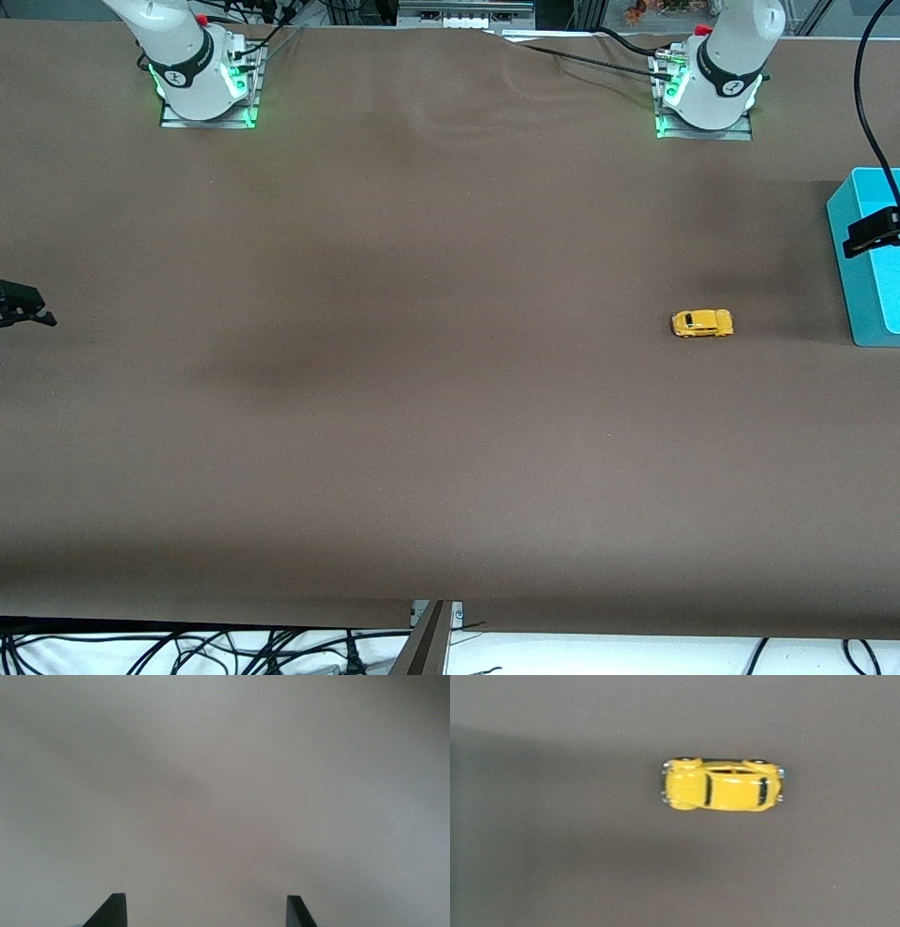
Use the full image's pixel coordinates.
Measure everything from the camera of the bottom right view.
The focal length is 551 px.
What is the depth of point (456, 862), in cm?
53.4
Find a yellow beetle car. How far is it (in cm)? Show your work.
Location: (725, 786)
Opposite edges: (662, 783), (782, 787)
Apparent size = sqrt((782 - 662)^2 + (787 - 783)^2) = 120 px
Physical size ≈ 10.4 cm
Depth = focal length * physical size / apparent size = 551 * 10.4 / 120 = 47.8 cm
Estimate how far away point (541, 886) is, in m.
0.542
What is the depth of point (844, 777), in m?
0.524
